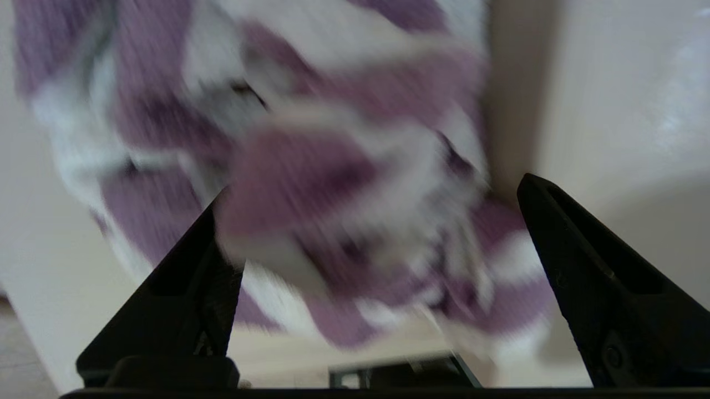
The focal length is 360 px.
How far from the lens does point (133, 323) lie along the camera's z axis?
0.247 ft

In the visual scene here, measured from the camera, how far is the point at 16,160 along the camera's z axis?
0.147 metres

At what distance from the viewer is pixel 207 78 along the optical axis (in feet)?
0.321

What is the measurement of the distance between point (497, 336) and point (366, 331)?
0.059 m

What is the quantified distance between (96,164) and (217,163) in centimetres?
3.8

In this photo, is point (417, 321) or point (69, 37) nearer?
point (69, 37)

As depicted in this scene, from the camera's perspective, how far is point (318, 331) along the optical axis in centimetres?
16.8

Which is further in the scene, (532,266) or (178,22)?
(532,266)

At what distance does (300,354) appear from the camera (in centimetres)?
20.8

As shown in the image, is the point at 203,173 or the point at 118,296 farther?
the point at 118,296

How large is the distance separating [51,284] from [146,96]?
0.133 meters

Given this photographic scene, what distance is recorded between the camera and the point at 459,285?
156 mm

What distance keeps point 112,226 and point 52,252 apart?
6.5 cm

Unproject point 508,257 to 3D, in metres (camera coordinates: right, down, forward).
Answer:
(0.057, 0.020, 0.134)

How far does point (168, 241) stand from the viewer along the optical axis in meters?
0.130

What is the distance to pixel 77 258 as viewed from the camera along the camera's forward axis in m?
0.167

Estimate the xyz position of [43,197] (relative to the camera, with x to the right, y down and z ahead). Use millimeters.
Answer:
(-135, -3, 155)
